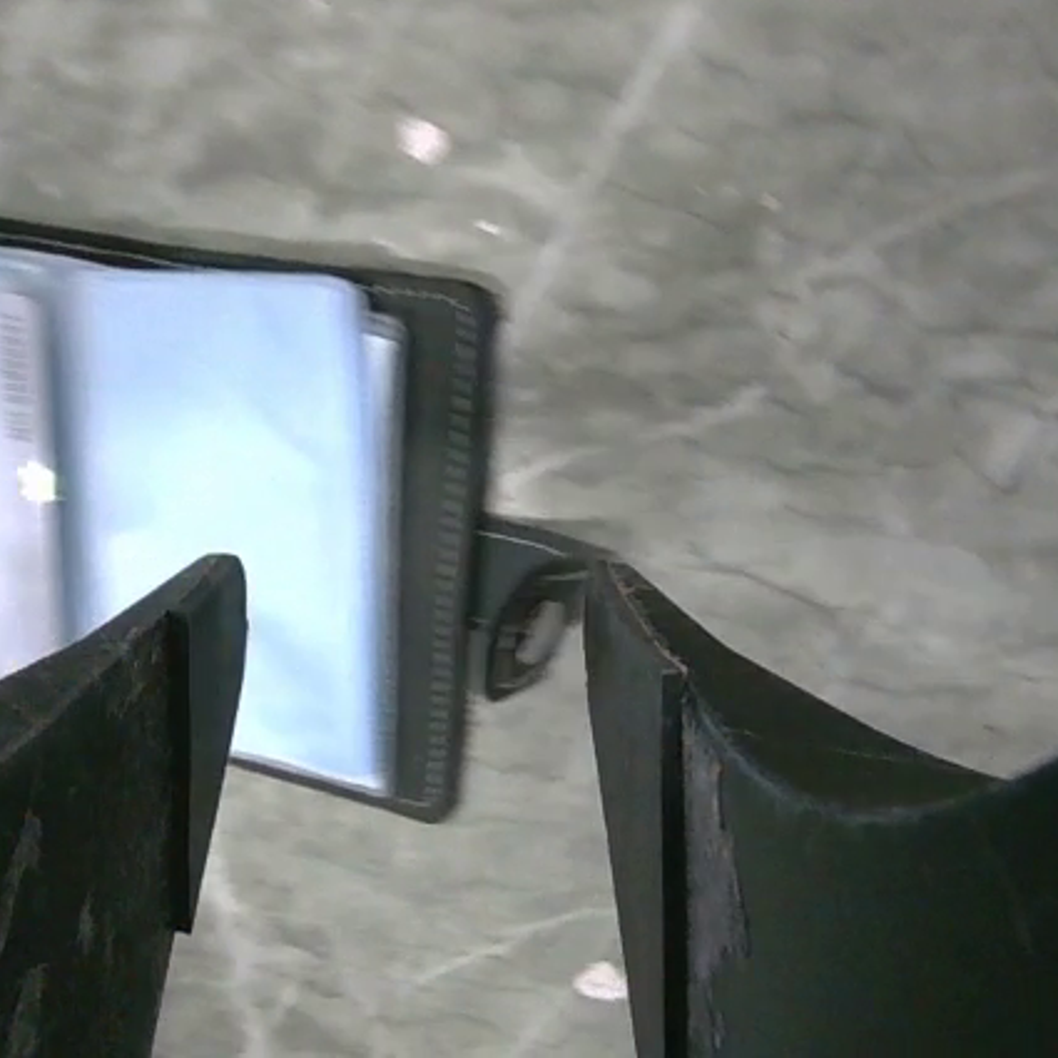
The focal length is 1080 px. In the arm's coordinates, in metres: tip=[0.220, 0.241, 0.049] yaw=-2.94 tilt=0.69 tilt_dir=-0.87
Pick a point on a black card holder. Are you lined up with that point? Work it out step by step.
Black card holder: pixel (491, 573)
Spot straight below the gripper: (509, 504)
Error right in the image: about -0.002 m
Error up in the image: about -0.012 m
Image right, in the arm's axes = (cos(yaw), sin(yaw)) = (cos(-2.94), sin(-2.94)) = (-0.980, -0.200)
Image up, in the arm's axes = (-sin(yaw), cos(yaw)) = (0.200, -0.980)
Move = error right * image right + error up * image up = -0.002 * (-0.980, -0.200) + (-0.012) * (0.200, -0.980) = (0.000, 0.012) m
Target = tip + move = (0.220, 0.241) + (0.000, 0.012) = (0.220, 0.253) m
Distance to move = sqrt(0.000^2 + 0.012^2) = 0.012 m
Lined up (within 0.02 m)? 0.012 < 0.02, so yes
